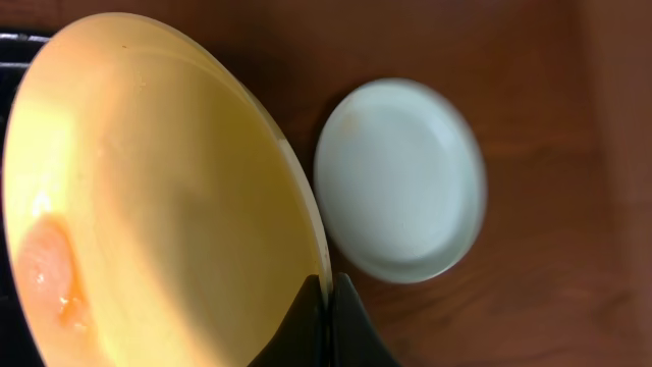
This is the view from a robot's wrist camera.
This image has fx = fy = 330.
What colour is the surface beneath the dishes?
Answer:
Reddish brown
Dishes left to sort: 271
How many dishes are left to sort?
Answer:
There are 271 dishes left to sort.
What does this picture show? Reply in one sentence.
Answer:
A dark gripper is at the edge of a large glossy yellowish dish, with a smaller pale round dish beside it on a brown surface.
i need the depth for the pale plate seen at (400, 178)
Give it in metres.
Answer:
Close to 0.326 m.
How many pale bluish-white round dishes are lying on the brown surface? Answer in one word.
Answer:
One
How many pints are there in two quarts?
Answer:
Four pints
